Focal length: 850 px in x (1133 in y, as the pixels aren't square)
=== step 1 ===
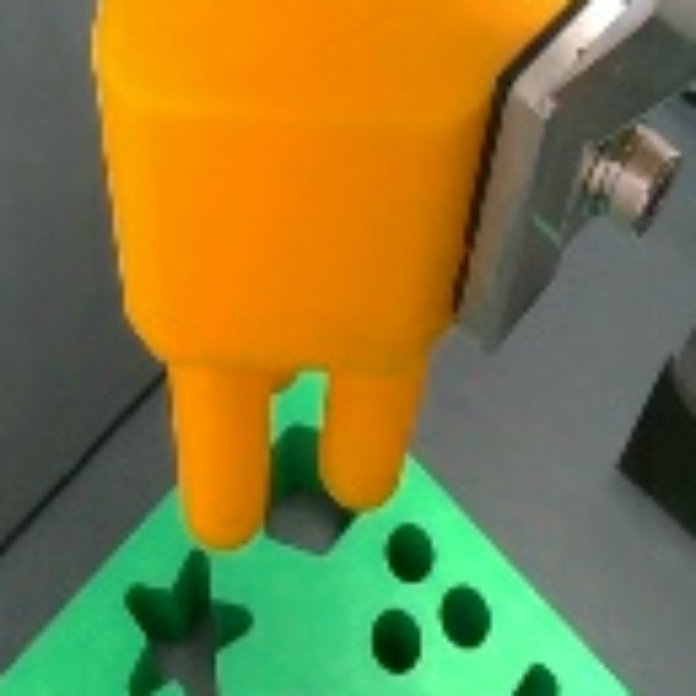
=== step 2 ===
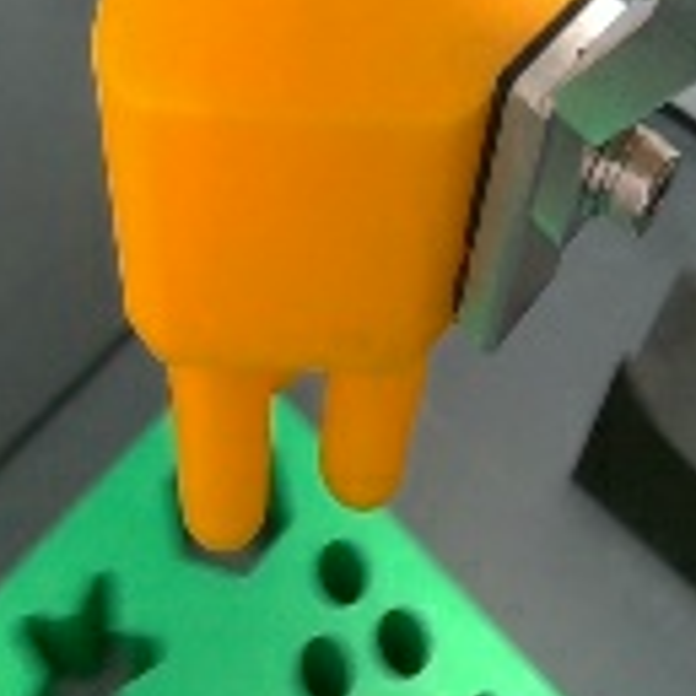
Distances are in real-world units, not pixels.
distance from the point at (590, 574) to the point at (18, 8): 34 centimeters
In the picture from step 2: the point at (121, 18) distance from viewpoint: 11 centimeters
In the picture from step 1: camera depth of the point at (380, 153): 11 centimeters
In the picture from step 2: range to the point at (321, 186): 11 centimeters
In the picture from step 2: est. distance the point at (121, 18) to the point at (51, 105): 33 centimeters
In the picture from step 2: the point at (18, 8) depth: 40 centimeters
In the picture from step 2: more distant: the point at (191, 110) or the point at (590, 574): The point at (590, 574)
